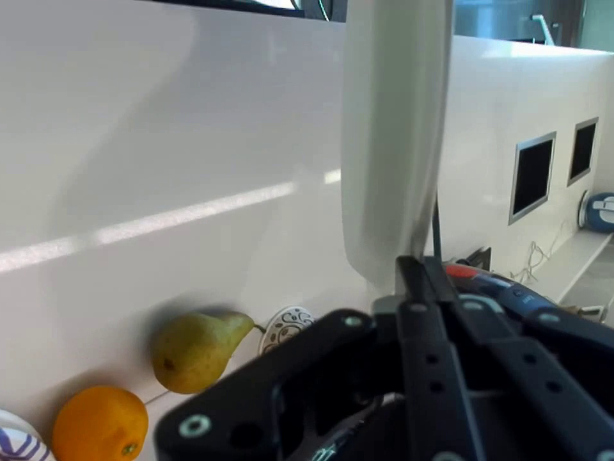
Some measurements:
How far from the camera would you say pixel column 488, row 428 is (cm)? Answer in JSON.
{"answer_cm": 8}

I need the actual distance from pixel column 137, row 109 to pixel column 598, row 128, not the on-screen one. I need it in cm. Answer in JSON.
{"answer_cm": 167}

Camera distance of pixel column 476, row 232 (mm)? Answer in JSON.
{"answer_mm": 936}

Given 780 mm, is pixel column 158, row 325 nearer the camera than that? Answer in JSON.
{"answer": true}

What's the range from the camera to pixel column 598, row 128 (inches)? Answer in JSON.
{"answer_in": 62}

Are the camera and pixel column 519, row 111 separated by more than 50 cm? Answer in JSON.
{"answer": true}

